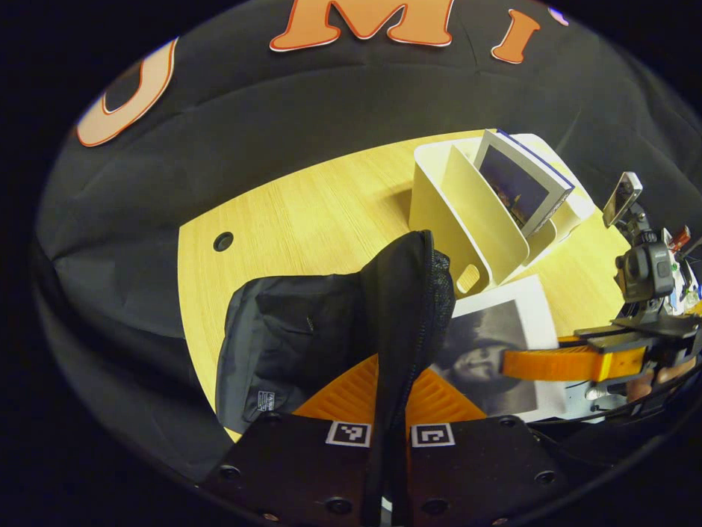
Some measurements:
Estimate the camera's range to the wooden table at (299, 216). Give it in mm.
~467 millimeters
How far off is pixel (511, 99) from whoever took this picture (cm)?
~42.0 centimeters
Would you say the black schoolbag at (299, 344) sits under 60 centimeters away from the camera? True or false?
true
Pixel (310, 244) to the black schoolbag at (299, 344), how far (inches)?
~8.5 inches
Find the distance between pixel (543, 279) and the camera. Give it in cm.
~36.8 centimeters
